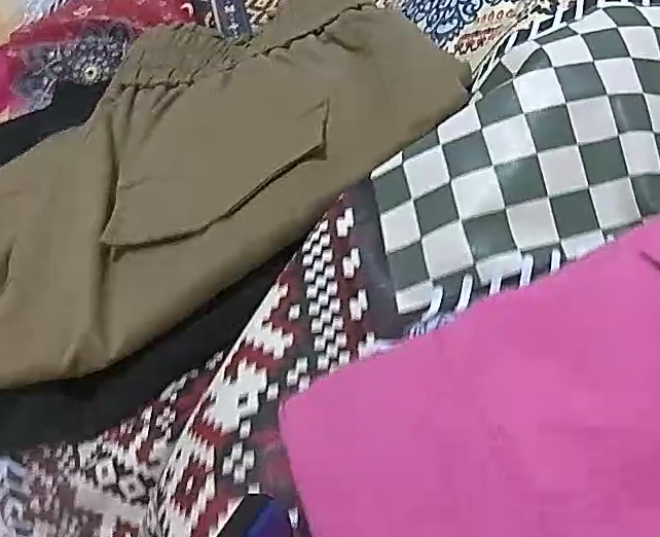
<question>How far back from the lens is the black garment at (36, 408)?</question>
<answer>272 millimeters</answer>
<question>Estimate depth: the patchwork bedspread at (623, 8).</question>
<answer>211 millimeters</answer>
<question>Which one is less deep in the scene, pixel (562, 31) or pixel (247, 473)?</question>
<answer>Pixel (247, 473)</answer>
